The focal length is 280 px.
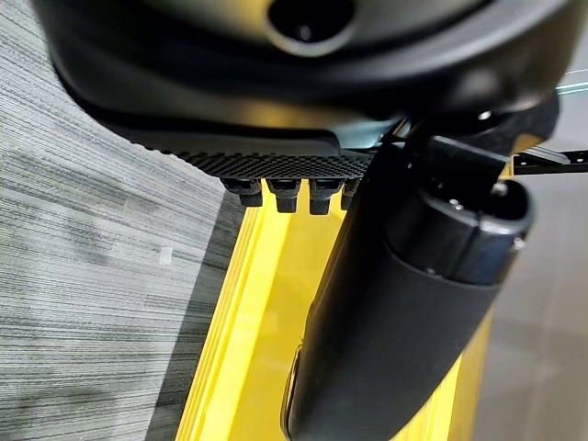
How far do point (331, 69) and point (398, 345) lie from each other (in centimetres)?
6.9

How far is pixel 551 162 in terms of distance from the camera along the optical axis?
2.324ft

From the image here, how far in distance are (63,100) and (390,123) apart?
25.35 inches

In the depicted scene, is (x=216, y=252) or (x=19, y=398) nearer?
(x=19, y=398)

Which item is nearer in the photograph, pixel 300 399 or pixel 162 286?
pixel 300 399

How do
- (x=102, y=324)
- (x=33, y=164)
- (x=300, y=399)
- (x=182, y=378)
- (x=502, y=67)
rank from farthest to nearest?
(x=182, y=378) > (x=102, y=324) > (x=33, y=164) > (x=300, y=399) > (x=502, y=67)

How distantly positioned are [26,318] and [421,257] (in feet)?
2.246

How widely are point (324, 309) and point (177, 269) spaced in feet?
2.240

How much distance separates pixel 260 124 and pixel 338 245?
0.134 ft

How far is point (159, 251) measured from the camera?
2.116 ft

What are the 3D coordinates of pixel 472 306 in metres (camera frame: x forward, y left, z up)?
(0.068, -0.040, -0.018)

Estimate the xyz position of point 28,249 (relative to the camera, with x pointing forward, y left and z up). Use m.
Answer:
(0.475, 0.479, -0.028)

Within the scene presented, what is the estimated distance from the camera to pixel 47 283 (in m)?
0.501

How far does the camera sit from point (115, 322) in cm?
59.7

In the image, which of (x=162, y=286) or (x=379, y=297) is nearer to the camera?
(x=379, y=297)

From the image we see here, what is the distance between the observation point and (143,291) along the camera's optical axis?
24.87 inches

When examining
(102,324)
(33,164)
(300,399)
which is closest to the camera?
(300,399)

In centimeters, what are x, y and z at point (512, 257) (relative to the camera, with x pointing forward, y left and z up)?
(6.1, -4.5, -0.5)

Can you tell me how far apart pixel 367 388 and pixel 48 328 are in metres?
0.667

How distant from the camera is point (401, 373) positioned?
8.1 cm

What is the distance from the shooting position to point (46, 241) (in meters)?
0.491

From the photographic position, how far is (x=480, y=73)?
0.047 m

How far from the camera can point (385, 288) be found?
0.231 feet
